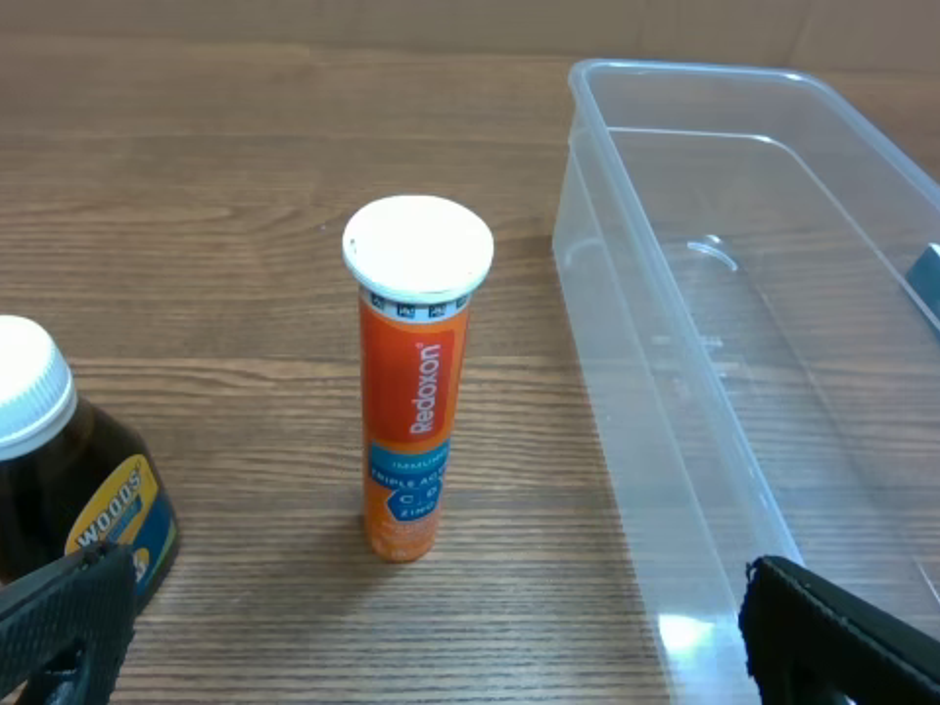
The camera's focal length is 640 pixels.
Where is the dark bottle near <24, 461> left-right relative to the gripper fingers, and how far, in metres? left: 0.097 m
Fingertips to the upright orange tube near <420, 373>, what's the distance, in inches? 2.5 in
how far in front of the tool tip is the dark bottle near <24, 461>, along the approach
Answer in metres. 0.052 m
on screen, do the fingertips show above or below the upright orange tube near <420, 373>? below
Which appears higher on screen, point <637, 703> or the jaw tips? the jaw tips
